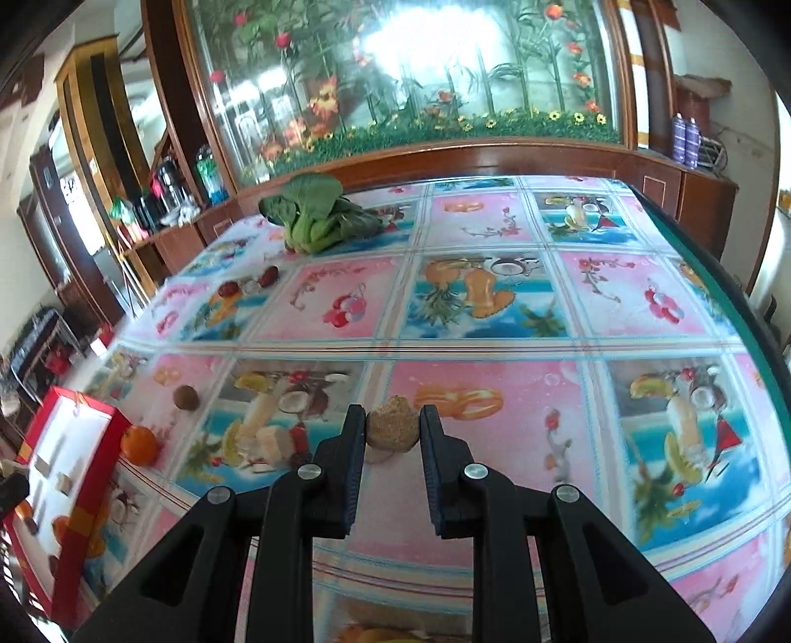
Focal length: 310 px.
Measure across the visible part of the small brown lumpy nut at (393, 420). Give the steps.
Physical size ≈ 2.2 cm
Edges: (391, 450), (395, 396)
Apparent size = √((395 − 391)² + (450 − 396)²) = 54 px
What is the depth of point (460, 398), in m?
0.175
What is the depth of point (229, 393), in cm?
21.7
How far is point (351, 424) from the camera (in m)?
0.103
